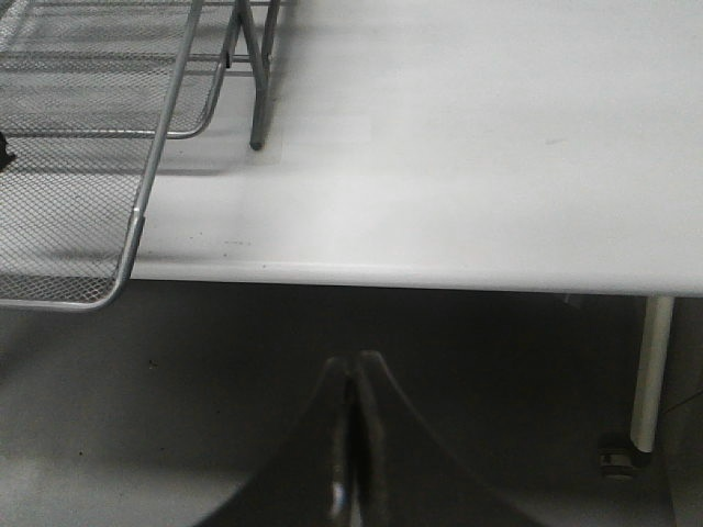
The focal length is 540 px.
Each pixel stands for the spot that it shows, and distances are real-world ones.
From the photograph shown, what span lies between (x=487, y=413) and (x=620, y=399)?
8.56 inches

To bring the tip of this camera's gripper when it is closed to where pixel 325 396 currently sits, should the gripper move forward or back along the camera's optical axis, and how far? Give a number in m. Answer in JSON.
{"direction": "back", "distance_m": 0.024}

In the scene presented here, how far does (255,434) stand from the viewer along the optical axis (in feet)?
3.196

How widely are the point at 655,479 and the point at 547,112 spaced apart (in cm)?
69.3

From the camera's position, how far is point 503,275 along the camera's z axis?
15.13 inches

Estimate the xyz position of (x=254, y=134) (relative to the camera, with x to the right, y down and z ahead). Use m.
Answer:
(-0.079, -0.097, 0.454)

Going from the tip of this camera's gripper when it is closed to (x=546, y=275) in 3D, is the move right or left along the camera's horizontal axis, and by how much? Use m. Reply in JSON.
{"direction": "right", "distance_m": 0.137}

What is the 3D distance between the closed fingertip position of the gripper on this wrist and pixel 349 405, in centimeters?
2.7

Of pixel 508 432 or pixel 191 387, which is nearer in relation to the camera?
pixel 508 432

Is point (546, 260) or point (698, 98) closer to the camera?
point (546, 260)

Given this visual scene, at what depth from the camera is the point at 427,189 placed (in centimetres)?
42.4

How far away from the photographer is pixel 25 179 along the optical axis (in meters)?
0.455

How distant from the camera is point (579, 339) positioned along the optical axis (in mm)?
950

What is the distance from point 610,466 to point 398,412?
0.941 metres

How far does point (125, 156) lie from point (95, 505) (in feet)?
2.483

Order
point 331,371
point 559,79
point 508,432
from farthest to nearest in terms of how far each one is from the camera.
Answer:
point 508,432, point 559,79, point 331,371

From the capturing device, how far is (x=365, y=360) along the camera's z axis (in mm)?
110

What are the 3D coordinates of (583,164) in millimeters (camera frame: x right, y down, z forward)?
(184, -68, 426)

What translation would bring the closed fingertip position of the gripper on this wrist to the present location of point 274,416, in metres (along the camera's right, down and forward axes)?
(-0.137, 0.268, 0.865)

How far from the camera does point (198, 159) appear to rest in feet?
1.487

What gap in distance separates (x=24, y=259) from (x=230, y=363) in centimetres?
64.1

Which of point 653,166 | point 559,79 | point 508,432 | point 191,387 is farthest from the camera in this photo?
point 191,387

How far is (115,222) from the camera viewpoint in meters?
0.427

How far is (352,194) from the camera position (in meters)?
0.426

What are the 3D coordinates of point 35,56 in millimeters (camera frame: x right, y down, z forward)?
(-300, -187, 524)

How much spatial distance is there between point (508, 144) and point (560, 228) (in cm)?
8.6

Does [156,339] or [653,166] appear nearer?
[653,166]
